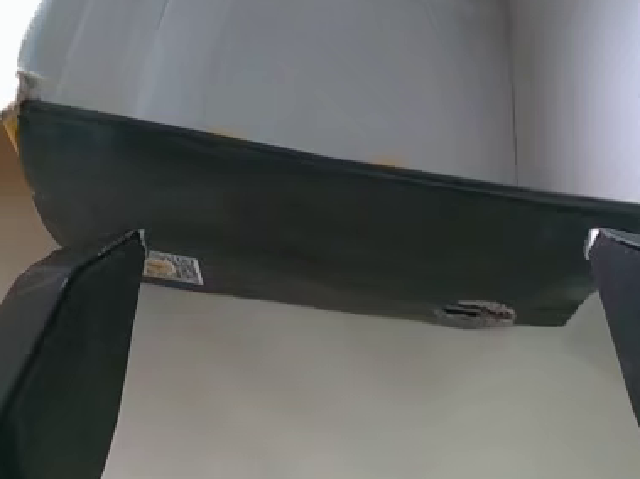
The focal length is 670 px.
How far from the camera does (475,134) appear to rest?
8.03 inches

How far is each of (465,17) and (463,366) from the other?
0.126m

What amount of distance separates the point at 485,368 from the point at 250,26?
5.11 inches

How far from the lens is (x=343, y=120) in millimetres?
200

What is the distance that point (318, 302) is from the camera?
6.37 inches

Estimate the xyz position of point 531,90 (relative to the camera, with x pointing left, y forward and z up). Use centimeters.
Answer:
(-6.4, 20.1, 4.6)

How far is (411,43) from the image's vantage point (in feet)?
0.713

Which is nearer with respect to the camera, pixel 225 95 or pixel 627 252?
pixel 627 252

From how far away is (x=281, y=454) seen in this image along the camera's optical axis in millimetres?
148

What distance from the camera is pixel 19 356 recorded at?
64 mm

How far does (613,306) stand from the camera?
97 millimetres

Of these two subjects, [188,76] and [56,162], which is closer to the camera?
[56,162]

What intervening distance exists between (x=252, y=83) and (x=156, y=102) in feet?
0.098

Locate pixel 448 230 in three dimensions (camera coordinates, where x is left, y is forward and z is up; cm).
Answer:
(-2.4, 12.4, 0.2)

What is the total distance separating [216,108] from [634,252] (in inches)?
5.25

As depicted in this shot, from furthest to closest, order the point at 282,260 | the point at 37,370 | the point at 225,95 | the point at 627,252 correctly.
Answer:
the point at 225,95 > the point at 282,260 > the point at 627,252 > the point at 37,370

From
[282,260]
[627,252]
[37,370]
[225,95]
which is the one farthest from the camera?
[225,95]

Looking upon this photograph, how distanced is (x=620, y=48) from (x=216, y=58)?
0.117 meters

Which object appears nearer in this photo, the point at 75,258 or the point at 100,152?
the point at 75,258

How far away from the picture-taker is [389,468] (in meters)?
0.150

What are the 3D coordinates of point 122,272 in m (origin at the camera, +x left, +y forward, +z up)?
(0.027, 0.091, -0.004)

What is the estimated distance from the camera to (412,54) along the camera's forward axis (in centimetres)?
21.5

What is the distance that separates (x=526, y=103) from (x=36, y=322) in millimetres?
172
